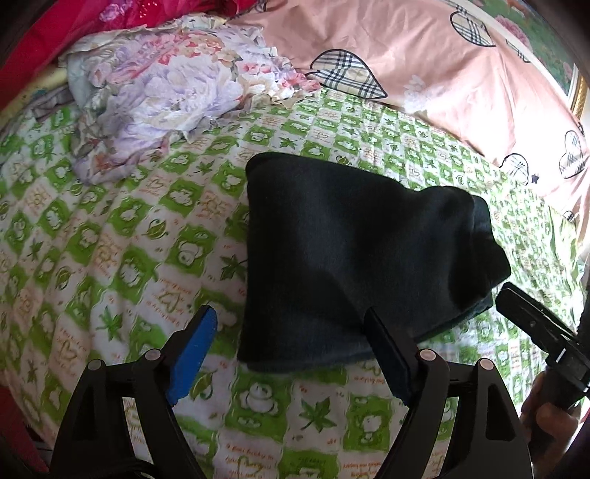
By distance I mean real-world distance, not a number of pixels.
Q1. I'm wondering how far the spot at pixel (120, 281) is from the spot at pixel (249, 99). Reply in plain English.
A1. That's roughly 33.7 centimeters.

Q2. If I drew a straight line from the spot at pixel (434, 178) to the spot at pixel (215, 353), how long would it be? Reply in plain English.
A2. They're about 40.1 centimeters apart.

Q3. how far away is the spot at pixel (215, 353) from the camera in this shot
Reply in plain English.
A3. It's roughly 13.5 centimeters from the lens.

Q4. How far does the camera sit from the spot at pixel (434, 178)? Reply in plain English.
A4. Approximately 32.2 centimeters.

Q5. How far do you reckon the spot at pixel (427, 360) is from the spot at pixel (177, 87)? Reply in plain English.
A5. About 36.3 centimeters.

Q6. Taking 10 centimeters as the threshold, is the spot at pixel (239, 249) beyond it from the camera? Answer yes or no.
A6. yes

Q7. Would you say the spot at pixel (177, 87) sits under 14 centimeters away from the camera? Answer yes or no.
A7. no

